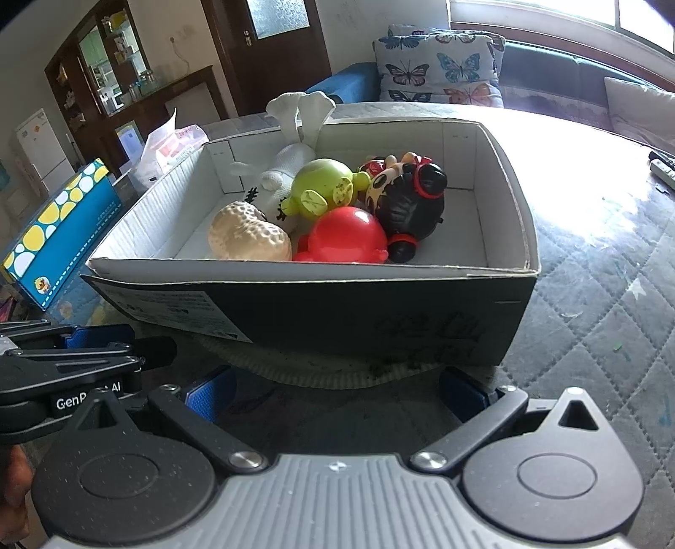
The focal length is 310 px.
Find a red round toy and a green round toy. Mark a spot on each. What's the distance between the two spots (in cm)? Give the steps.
Red round toy: at (348, 235), depth ≈ 17.6 cm
Green round toy: at (324, 186), depth ≈ 20.0 cm
Difference in the image plane ≈ 4.1 cm
Depth difference = 20.0 − 17.6 = 2.4 cm
Distance = √(difference in the image plane² + depth difference²) = √(4.1² + 2.4²) = 4.8 cm
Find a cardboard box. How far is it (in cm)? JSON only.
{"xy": [453, 305], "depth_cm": 12.1}
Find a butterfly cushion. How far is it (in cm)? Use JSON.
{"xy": [451, 67], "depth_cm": 111.1}
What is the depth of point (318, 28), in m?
1.43
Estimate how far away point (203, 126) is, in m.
0.63
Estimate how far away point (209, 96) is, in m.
2.00
